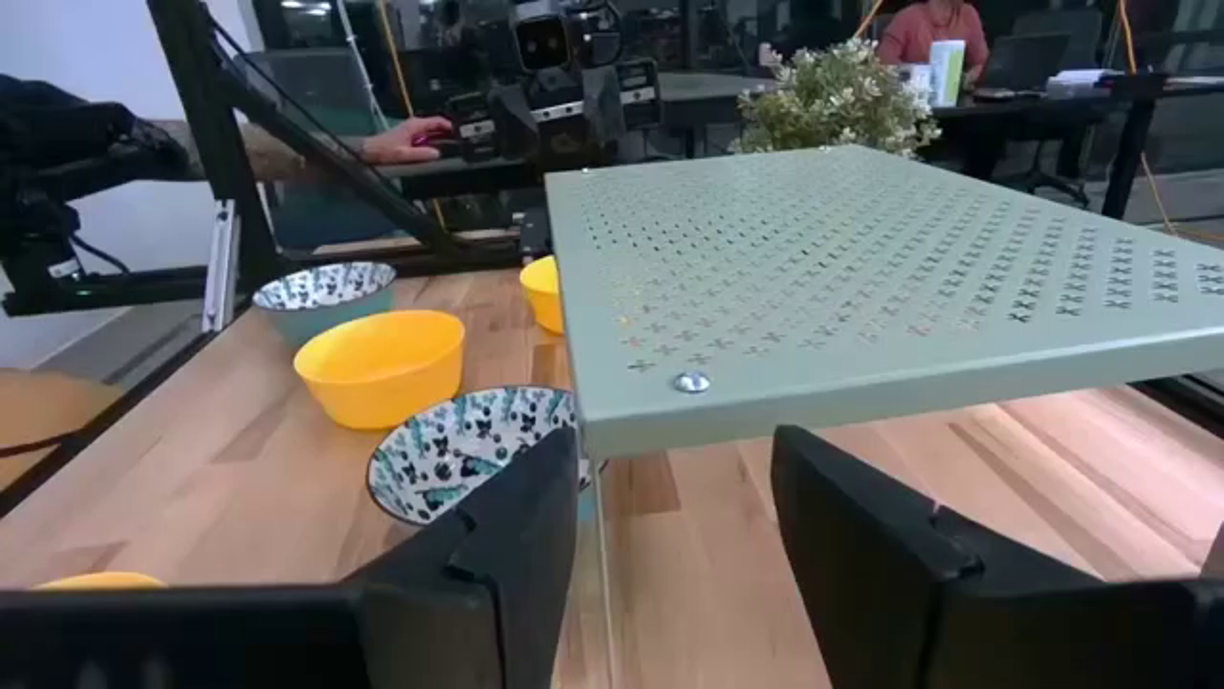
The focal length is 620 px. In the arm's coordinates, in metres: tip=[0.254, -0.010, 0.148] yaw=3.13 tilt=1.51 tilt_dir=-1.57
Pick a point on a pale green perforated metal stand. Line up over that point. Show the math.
Pale green perforated metal stand: pixel (865, 286)
Going straight down, the gripper lands: below the picture
Gap right in the picture ~ 0.071 m
Gap up in the picture ~ 0.108 m
Picture right, in the arm's axes = (cos(yaw), sin(yaw)) = (cos(3.13), sin(3.13)) = (-1.000, 0.012)
Picture up, in the arm's axes = (-sin(yaw), cos(yaw)) = (-0.012, -1.000)
Move = gap right * picture right + gap up * picture up = 0.071 * (-1.000, 0.012) + 0.108 * (-0.012, -1.000) = (-0.072, -0.107) m
Goal = tip + move = (0.254, -0.010) + (-0.072, -0.107) = (0.182, -0.117) m
Distance to move = sqrt((-0.072)**2 + (-0.107)**2) = 0.129 m
Already lined up (within 0.02 m)? 0.129 >= 0.02, so no
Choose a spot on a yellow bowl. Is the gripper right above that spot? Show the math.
Yellow bowl: pixel (402, 376)
Going straight down, the gripper lands: below the picture
Gap right in the picture ~ -0.167 m
Gap up in the picture ~ 0.272 m
Picture right, in the arm's axes = (cos(yaw), sin(yaw)) = (cos(3.13), sin(3.13)) = (-1.000, 0.012)
Picture up, in the arm's axes = (-sin(yaw), cos(yaw)) = (-0.012, -1.000)
Move = gap right * picture right + gap up * picture up = -0.167 * (-1.000, 0.012) + 0.272 * (-0.012, -1.000) = (0.164, -0.274) m
Goal = tip + move = (0.254, -0.010) + (0.164, -0.274) = (0.418, -0.284) m
Distance to move = sqrt(0.164**2 + (-0.274)**2) = 0.319 m
Lined up (within 0.02 m)? 0.319 >= 0.02, so no
